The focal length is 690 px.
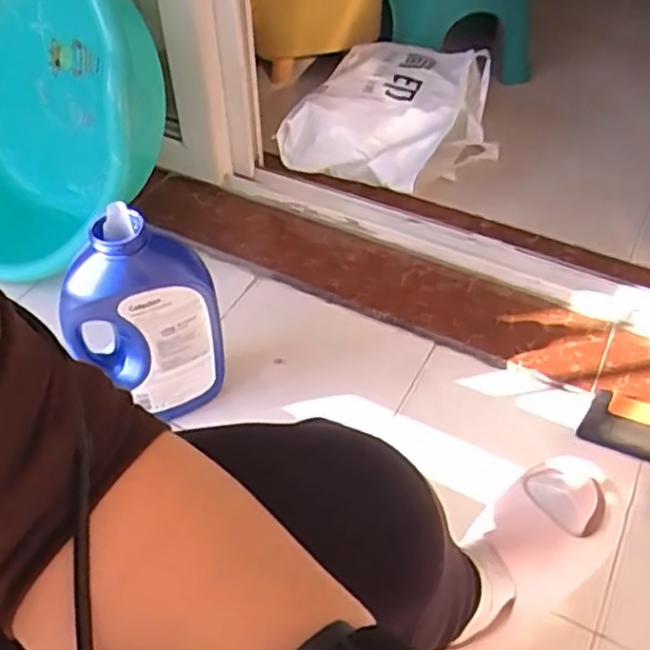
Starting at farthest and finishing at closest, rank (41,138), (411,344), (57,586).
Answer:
1. (41,138)
2. (411,344)
3. (57,586)

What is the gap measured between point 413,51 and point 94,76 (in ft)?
1.747

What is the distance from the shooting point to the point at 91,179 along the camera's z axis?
1.209 metres

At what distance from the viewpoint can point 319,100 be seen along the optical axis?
1.127 metres

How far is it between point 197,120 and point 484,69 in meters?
0.483

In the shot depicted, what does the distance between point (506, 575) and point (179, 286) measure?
0.437m

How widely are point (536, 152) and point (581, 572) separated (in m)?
0.792

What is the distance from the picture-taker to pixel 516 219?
1.254 metres

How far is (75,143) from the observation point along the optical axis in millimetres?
1178

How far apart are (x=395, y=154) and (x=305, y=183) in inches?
6.73

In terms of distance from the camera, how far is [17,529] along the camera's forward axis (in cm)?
23.0

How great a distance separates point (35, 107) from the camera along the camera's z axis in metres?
1.175

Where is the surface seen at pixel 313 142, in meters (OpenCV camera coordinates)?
(-0.019, -0.298, 1.126)

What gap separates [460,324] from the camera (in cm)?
101.1

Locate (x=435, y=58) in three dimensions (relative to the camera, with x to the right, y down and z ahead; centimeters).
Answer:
(19.6, -47.4, 122.7)

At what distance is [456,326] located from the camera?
1009 mm

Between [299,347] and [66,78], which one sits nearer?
[299,347]

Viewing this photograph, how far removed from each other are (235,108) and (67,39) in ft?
0.905

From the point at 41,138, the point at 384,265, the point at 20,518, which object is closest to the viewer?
the point at 20,518

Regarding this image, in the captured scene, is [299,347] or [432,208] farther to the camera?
[432,208]

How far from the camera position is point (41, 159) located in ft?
4.043

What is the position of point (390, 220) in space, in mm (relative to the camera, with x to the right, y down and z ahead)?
(106, -169, 1116)

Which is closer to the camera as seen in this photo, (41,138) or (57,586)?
(57,586)
